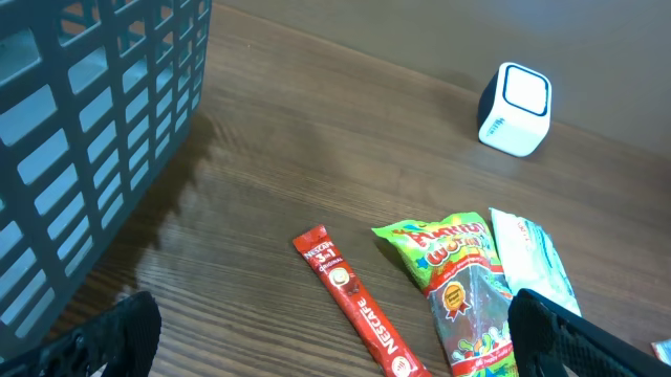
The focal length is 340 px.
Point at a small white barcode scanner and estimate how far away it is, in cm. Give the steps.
Location: (516, 100)
Edges: (500, 149), (532, 70)
Span in the image = sqrt((532 - 500)**2 + (149 - 70)**2) = 85 px
True span ~ 13.6 cm
Depth = focal length * true span / span in the image = 340 * 13.6 / 85 = 54.4 cm
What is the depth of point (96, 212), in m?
0.209
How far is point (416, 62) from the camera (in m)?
0.621
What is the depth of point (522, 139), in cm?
49.8
